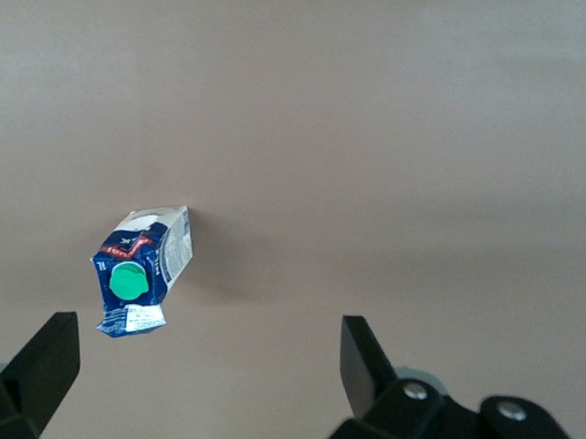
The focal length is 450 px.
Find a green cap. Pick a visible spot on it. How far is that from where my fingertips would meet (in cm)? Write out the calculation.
Where the fingertips would meet: pixel (214, 326), depth ≈ 16.4 cm
Green cap: pixel (129, 284), depth ≈ 39.6 cm
Forward = object depth − fingertip depth = 39.6 − 16.4 = 23.2 cm
Right of the fingertips ≈ -9.1 cm
Down from the fingertips ≈ 4.7 cm
Straight-line distance = √(forward² + right² + down²) = √(23.2² + (-9.1)² + 4.7²) = 25.4 cm
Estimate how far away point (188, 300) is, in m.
0.600
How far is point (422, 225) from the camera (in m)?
0.577
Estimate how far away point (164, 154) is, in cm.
57.7
